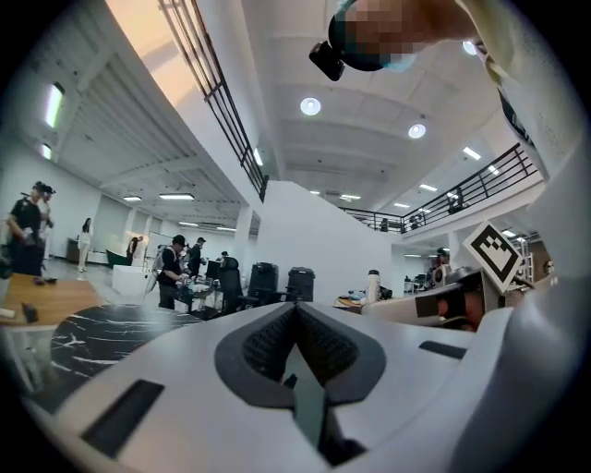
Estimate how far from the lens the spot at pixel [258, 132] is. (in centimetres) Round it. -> Roughly 330 centimetres
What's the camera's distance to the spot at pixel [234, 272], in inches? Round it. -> Roughly 73 inches
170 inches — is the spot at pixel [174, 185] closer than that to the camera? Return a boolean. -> True
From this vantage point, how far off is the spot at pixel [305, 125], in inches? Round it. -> Roughly 130 inches
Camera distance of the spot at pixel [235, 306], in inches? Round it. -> Roughly 66 inches
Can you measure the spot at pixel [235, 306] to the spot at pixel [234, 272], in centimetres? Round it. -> Roughly 47 centimetres
